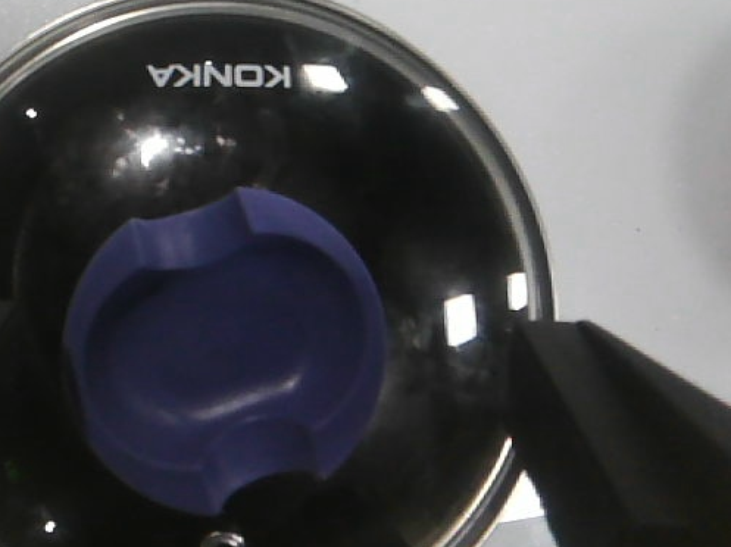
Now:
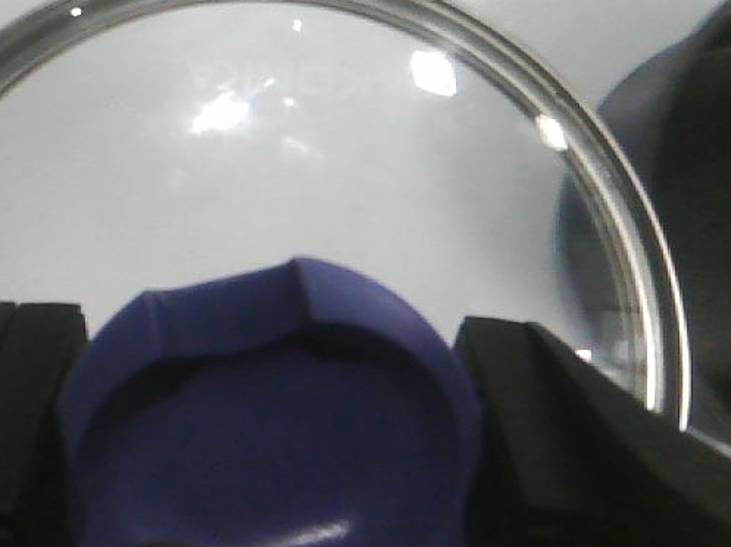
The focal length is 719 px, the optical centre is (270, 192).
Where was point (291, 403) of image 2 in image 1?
moved
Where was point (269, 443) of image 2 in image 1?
moved
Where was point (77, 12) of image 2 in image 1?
moved
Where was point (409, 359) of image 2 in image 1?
on the gripper
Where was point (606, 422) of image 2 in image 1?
on the gripper
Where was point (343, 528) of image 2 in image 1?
moved
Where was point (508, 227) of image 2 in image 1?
out of view
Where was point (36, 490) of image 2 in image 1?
on the gripper
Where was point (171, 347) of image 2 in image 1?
on the gripper
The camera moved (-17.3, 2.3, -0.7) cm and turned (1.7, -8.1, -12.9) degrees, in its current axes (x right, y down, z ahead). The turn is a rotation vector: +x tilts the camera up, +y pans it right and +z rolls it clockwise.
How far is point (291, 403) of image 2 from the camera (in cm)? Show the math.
In image 1: it moved, so can't triangulate
Depth by eye: about 8.7 cm
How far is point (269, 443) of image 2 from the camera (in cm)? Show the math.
In image 1: it moved, so can't triangulate
Depth by eye: about 8.6 cm
